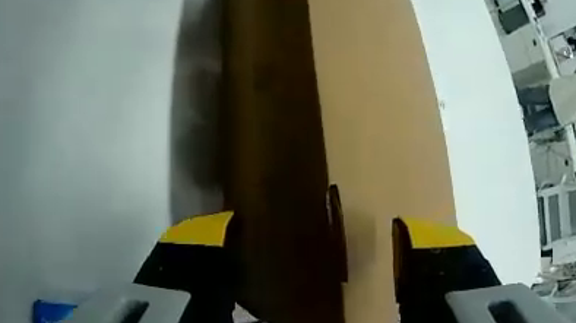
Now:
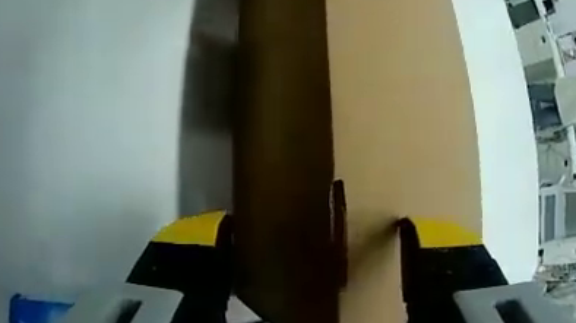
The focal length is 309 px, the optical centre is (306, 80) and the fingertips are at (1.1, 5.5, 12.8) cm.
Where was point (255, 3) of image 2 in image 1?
[239, 29]
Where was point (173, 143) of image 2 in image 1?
[165, 160]
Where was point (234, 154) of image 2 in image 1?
[224, 168]
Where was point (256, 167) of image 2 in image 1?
[249, 176]
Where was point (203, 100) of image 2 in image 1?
[192, 121]
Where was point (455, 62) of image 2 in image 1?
[424, 80]
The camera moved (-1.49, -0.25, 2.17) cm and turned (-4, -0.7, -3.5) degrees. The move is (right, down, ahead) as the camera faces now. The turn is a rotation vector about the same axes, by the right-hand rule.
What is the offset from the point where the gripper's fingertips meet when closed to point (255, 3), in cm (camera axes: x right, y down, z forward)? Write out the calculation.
Same point in image 1: (239, 29)
Lens distortion: small
Corrected for the turn = (239, 29) rotated by (4, 0.7, 3.5) degrees = (246, 3)
Shift in x = 246 - 255 = -9 px, too small to triangulate
Estimated depth: about 18.7 cm
Right of the camera: about -3.2 cm
Down from the camera: about -4.8 cm
From the fingertips = (right, down, depth) - fingertips = (-3.2, -4.8, 18.7) - (1.1, 5.5, 12.8) = (-4.3, -10.3, 5.9) cm
Between the fingers? no
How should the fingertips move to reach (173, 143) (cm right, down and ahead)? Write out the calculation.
Same point in image 1: (165, 160)
Lens distortion: too large to triangulate
Estimated depth: about 16.0 cm
Right of the camera: about -7.5 cm
Down from the camera: about 3.6 cm
From the fingertips = (right, down, depth) - fingertips = (-7.5, 3.6, 16.0) - (1.1, 5.5, 12.8) = (-8.6, -1.9, 3.2) cm
Between the fingers? no
